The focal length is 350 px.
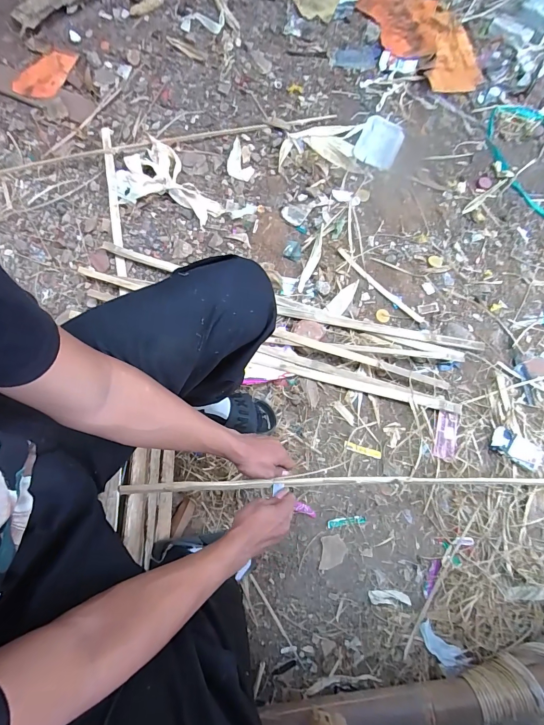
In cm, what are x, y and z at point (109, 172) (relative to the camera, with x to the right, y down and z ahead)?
(-46.2, -52.6, 102.6)

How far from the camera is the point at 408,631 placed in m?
0.71

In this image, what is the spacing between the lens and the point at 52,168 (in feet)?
3.37

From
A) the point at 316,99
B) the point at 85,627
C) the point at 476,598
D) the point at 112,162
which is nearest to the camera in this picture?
the point at 85,627

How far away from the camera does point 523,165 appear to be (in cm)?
110.1

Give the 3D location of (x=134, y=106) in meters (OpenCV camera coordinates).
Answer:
(-0.417, -0.754, 1.114)

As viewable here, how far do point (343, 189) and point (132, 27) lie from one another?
0.85 metres

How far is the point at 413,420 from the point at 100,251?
0.92m

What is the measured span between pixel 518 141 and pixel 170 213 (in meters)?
1.04

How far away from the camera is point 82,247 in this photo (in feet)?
3.16

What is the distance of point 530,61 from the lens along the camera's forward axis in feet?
3.89

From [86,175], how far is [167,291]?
90.6 centimetres

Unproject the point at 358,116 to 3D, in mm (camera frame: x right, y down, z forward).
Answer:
(253, -722, 1138)

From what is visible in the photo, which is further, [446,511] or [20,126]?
[20,126]

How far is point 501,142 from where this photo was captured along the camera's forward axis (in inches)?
44.35

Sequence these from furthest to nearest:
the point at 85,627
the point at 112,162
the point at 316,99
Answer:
the point at 316,99, the point at 112,162, the point at 85,627

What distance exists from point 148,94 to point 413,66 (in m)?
0.81

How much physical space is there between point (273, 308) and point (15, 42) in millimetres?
1425

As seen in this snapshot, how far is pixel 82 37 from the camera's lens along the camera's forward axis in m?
1.17

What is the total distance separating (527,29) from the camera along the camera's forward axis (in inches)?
47.51

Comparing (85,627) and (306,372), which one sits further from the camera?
(306,372)

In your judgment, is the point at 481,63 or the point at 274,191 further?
the point at 481,63

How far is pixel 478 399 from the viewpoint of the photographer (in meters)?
0.90
